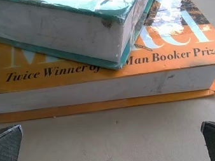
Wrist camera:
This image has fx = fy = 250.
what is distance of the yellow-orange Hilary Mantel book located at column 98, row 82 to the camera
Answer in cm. The yellow-orange Hilary Mantel book located at column 98, row 82 sits about 15.2 cm away.
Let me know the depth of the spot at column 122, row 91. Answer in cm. Depth: 16.4 cm.
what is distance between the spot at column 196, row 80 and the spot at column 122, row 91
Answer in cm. 4.9 cm
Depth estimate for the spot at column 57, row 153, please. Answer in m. The camera is 0.136 m from the spot at column 57, row 153.
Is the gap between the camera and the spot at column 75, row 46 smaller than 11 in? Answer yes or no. yes
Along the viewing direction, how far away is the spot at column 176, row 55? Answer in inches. That's 6.5 in.
